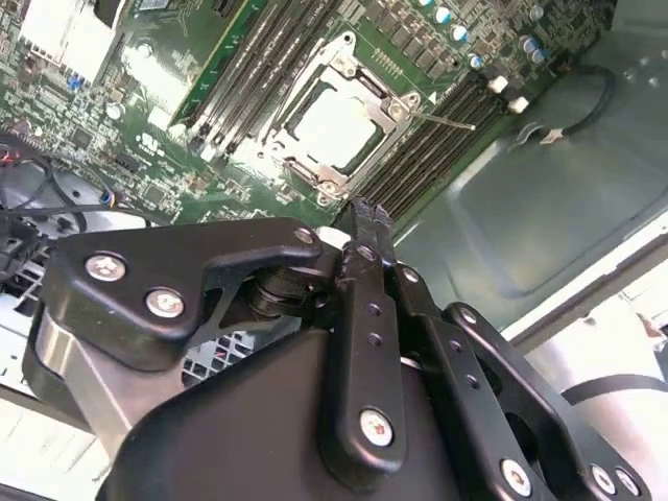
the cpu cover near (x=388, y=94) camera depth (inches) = 10.4
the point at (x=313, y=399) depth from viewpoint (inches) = 2.8
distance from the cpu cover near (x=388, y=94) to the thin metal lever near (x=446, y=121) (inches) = 1.7
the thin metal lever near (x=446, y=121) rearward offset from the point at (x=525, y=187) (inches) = 1.4
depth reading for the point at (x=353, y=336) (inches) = 3.1
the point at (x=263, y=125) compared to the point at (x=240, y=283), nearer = point at (x=240, y=283)
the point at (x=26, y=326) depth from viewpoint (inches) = 10.5
